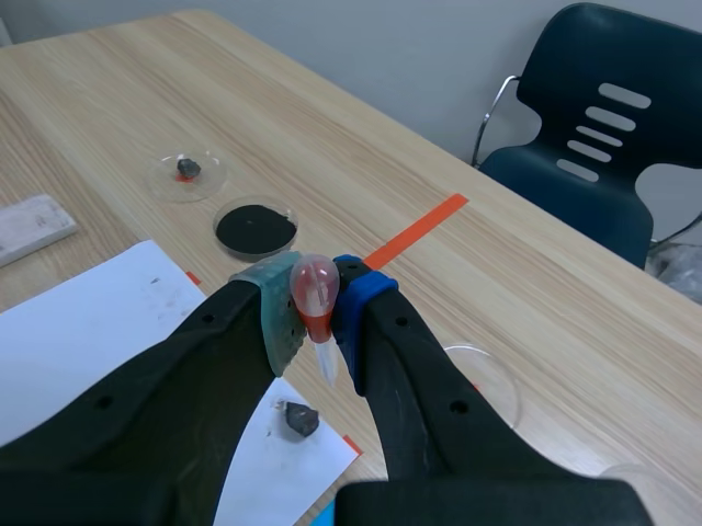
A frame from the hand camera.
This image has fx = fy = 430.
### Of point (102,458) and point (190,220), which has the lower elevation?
Of point (102,458) and point (190,220), point (190,220) is lower.

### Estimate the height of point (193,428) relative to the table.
Relative to the table, the height of point (193,428) is 275 mm.

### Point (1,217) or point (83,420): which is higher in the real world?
Of point (1,217) and point (83,420), point (83,420) is higher.

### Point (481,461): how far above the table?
Relative to the table, the height of point (481,461) is 295 mm.

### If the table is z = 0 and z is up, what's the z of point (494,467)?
Point (494,467) is 296 mm above the table.

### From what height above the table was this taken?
The lens's height over the table is 350 mm.

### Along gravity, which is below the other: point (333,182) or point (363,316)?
Of point (333,182) and point (363,316), point (333,182) is lower.

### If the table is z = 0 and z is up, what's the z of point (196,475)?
Measured up from the table, point (196,475) is at 270 mm.

